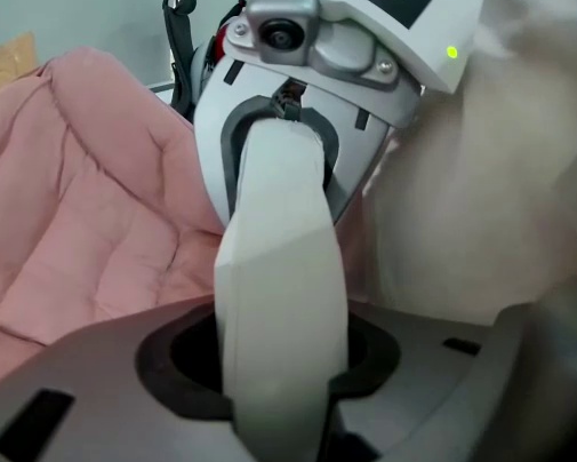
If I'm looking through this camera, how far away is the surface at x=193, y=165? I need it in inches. Close to 9.6 inches.
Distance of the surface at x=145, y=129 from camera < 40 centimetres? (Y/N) Y
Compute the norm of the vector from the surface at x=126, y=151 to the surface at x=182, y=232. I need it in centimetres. Looks like 18.3 centimetres.
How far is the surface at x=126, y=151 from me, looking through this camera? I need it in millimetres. Maybe 183 millimetres.
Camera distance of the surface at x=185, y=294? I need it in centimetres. It's 28.3 centimetres away.
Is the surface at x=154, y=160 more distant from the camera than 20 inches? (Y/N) N
